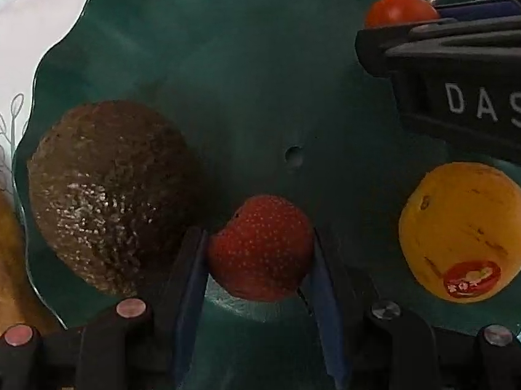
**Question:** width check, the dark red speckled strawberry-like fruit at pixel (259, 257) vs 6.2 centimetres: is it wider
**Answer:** no

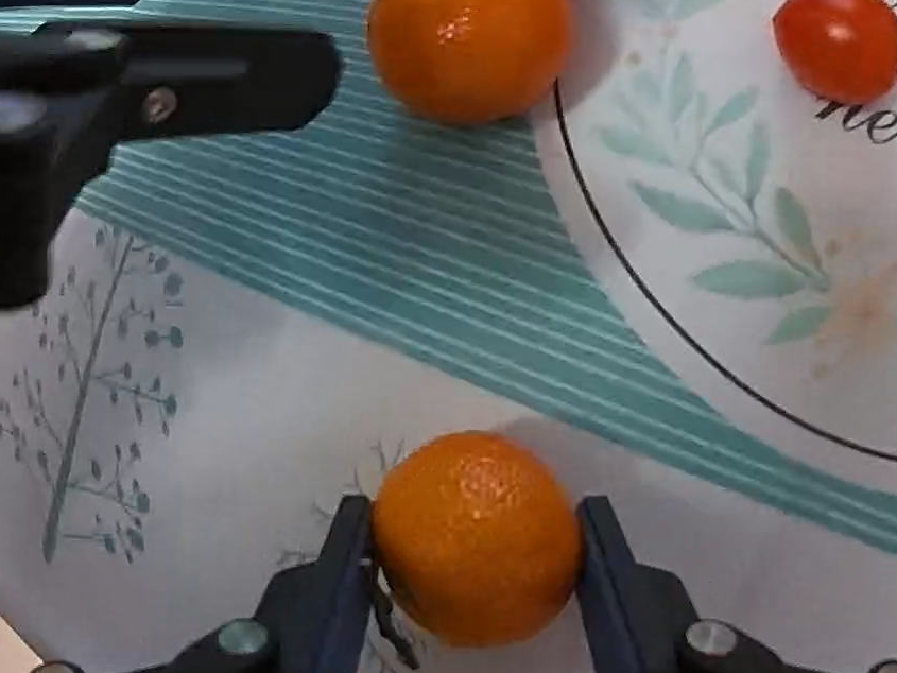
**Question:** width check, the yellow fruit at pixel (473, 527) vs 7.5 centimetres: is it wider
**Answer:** no

